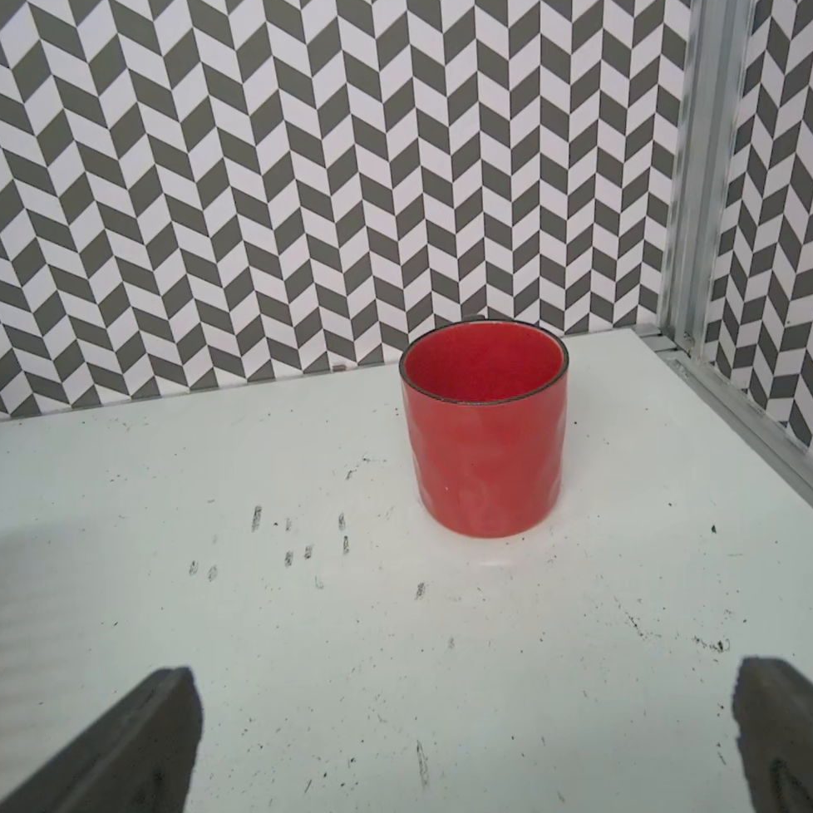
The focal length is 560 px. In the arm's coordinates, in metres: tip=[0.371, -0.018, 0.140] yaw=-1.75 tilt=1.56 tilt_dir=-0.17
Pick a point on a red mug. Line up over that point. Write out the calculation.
Red mug: at (488, 430)
Where the gripper would land: below the picture
Offset right in the picture ≈ 0.026 m
Offset up in the picture ≈ 0.160 m
Picture right, in the arm's axes = (cos(yaw), sin(yaw)) = (cos(-1.75), sin(-1.75)) = (-0.178, -0.984)
Picture up, in the arm's axes = (-sin(yaw), cos(yaw)) = (0.984, -0.178)
Move = offset right × picture right + offset up × picture up = 0.026 × (-0.178, -0.984) + 0.160 × (0.984, -0.178) = (0.153, -0.054) m
Target = tip + move = (0.371, -0.018) + (0.153, -0.054) = (0.524, -0.072) m
Length of the move = √(0.153² + (-0.054)²) = 0.162 m
Lined up already (within 0.02 m)? 0.162 ≥ 0.02, so no
